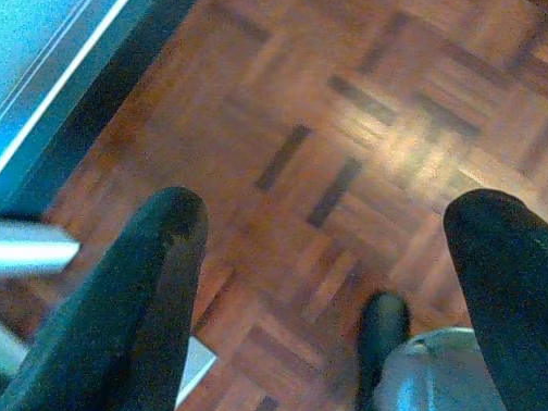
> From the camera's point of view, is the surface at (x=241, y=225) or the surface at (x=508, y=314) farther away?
the surface at (x=241, y=225)
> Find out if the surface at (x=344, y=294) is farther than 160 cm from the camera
no
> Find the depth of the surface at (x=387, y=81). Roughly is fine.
67 cm
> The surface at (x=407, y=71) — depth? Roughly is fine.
67 cm
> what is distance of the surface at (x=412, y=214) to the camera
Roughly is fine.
65 cm
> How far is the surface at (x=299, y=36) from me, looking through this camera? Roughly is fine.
70 cm
